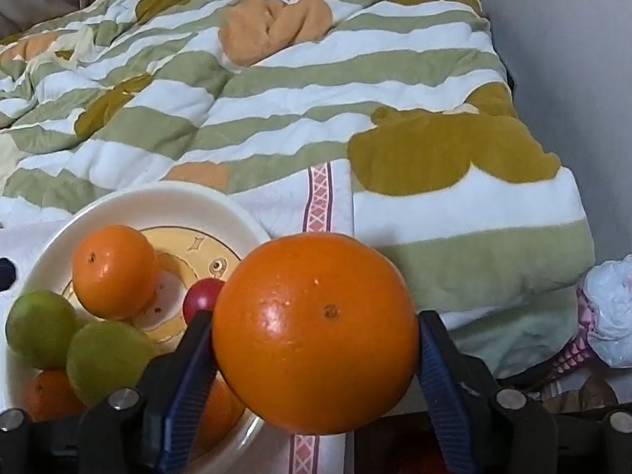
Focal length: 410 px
(1) Measured side to side, is the orange at x=313, y=317 larger than 8 centimetres?
Solution: No
(2) Depth of the cream plate at x=200, y=234 from the viewer, in cm?
Solution: 26.2 centimetres
(3) I want to know how far the cream plate at x=200, y=234 is from the orange at x=313, y=317. I need it in cm.
Solution: 18.4 centimetres
